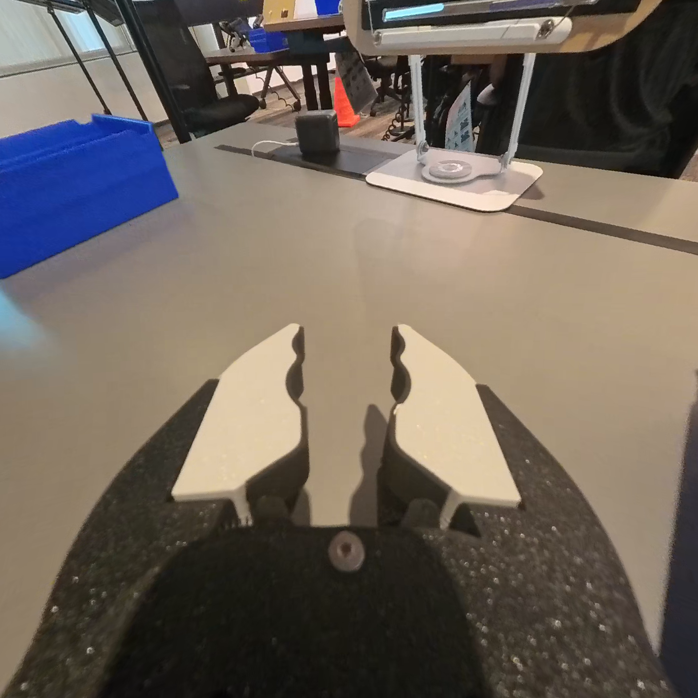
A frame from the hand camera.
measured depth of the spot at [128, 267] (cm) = 37.2
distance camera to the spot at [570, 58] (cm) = 74.8
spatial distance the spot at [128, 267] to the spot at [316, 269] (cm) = 24.7
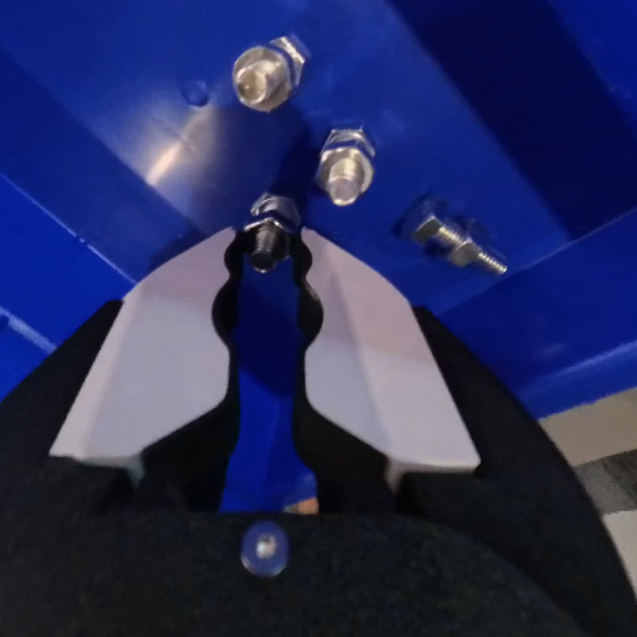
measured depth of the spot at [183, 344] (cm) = 8.1
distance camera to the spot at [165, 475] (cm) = 6.2
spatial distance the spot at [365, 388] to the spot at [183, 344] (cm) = 3.6
